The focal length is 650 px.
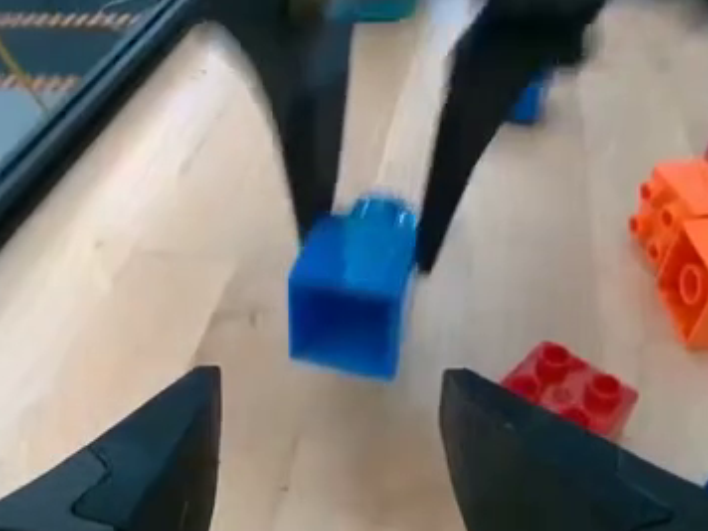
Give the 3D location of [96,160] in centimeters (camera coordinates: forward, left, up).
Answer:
(33.1, 13.7, 5.6)

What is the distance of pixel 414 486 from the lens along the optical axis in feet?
0.637

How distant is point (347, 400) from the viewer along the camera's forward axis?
217 mm

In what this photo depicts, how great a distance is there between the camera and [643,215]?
0.265 m

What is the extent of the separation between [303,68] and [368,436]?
11.4cm

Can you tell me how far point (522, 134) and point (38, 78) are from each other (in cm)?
234.5

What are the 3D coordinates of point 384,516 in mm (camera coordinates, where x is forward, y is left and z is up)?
(187, -9, -73)

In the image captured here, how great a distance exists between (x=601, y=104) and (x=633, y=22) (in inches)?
4.15

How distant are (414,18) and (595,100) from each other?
0.477 feet

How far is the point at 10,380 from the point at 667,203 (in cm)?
25.1

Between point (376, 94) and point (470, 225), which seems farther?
point (376, 94)

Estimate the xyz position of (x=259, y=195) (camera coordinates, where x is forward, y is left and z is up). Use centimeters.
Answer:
(30.3, 4.5, 3.3)

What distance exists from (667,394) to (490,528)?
154 millimetres

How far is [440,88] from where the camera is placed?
0.373m

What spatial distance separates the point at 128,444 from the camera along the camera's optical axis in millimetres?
73

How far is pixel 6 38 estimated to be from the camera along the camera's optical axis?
2.505 metres

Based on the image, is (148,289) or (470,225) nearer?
(148,289)

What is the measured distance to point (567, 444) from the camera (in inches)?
3.09

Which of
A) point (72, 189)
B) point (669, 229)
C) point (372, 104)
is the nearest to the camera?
point (669, 229)

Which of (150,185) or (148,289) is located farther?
(150,185)

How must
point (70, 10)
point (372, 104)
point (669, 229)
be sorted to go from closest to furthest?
point (669, 229) < point (372, 104) < point (70, 10)

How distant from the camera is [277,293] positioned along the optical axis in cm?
25.5

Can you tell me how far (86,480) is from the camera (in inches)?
2.49
